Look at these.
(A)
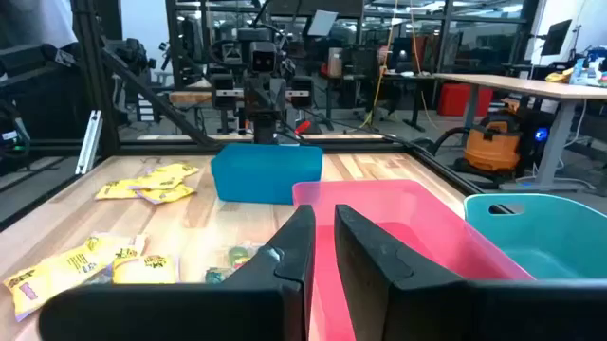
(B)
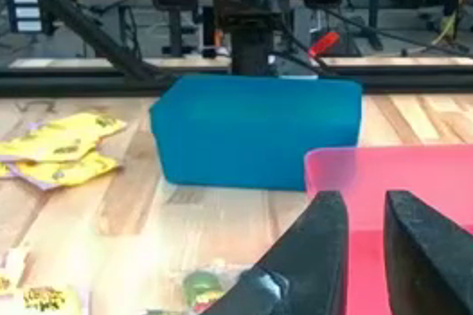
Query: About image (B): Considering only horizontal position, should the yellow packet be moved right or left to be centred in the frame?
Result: Right.
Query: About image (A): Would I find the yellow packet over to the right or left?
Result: Left.
